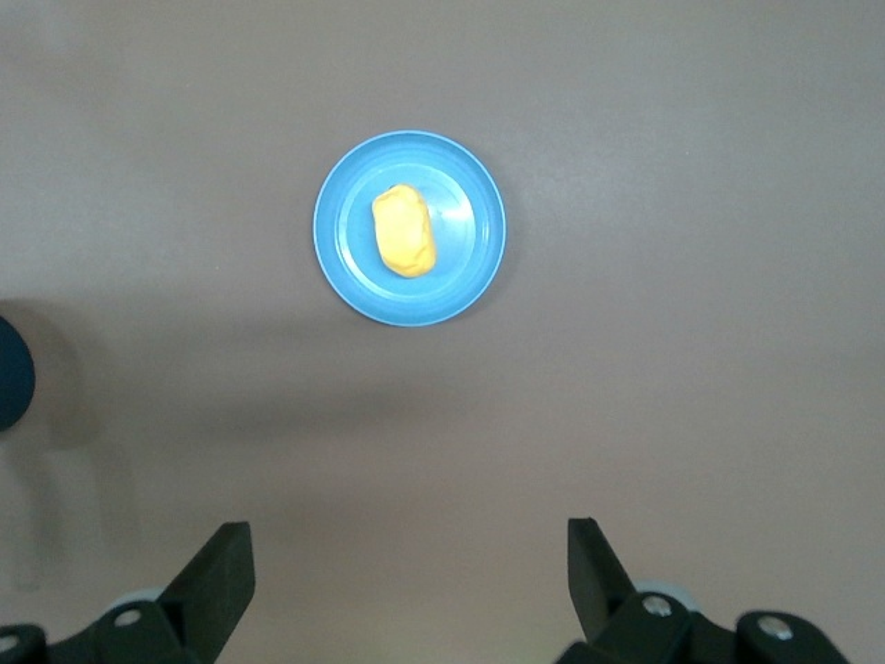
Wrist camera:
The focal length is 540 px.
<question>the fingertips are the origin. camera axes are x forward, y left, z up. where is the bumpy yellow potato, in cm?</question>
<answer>[35.6, 2.9, 15.6]</answer>
